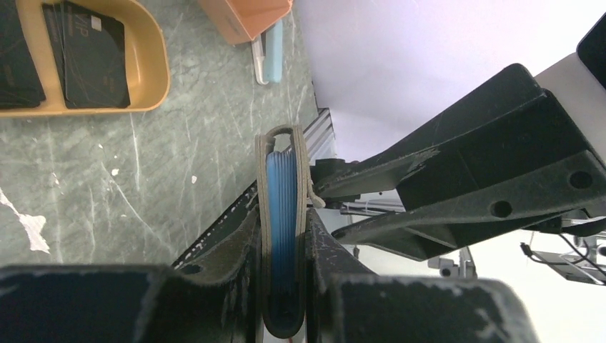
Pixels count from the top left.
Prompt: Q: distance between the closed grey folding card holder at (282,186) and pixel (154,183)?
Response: They're about 29.3 centimeters apart.

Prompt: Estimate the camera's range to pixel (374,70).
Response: Maybe 72.3 centimeters.

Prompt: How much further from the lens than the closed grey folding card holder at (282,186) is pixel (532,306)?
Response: Approximately 80.1 centimeters.

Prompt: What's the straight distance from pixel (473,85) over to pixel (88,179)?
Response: It comes to 71.0 centimeters.

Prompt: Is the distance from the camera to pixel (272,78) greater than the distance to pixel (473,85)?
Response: No

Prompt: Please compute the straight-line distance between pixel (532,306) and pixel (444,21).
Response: My estimate is 86.2 centimeters.

